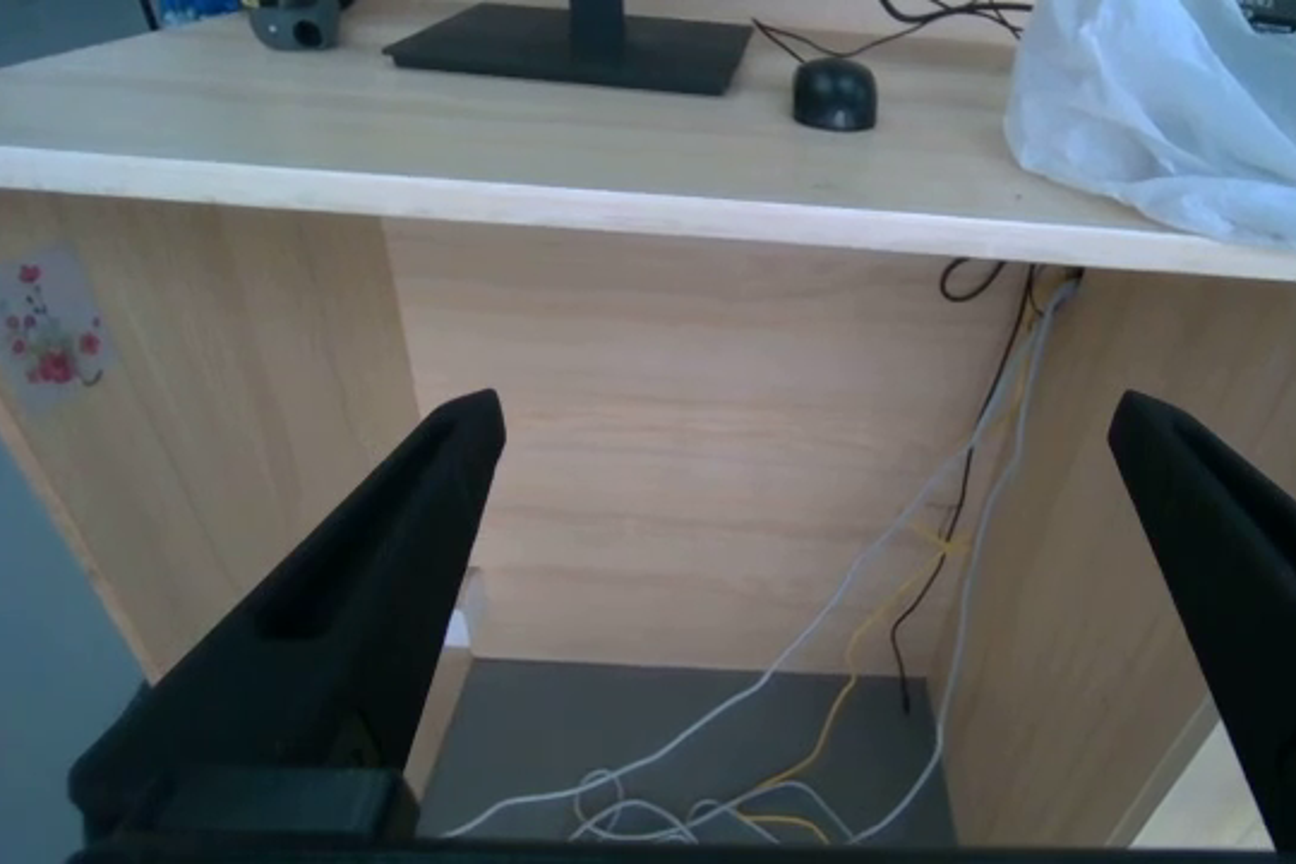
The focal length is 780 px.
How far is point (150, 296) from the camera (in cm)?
54.0
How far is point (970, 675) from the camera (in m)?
1.05
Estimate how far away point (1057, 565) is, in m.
0.83
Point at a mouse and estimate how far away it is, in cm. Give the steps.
Location: (834, 80)
Edges: (793, 94), (877, 94)
Apparent span = 877 - 793 = 84 px
Physical span ≈ 5.0 cm
Distance = focal length × physical span / apparent span = 780 × 5.0 / 84 = 46.4 cm
